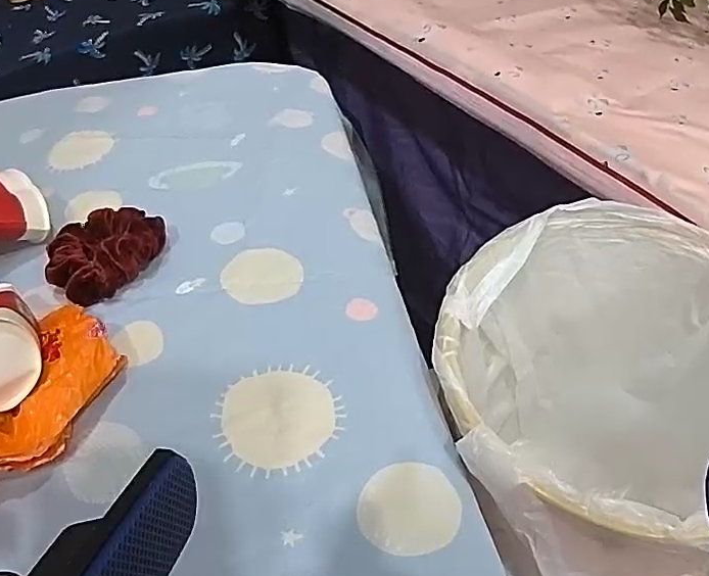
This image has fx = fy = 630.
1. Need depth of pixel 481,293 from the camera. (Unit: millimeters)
378 millimeters
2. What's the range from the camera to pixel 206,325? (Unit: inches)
14.8 inches
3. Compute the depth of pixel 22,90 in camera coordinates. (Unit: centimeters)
73.4 centimeters
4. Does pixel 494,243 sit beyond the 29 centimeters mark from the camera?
yes
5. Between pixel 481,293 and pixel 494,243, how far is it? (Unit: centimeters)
4.4 centimeters
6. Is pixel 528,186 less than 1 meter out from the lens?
yes
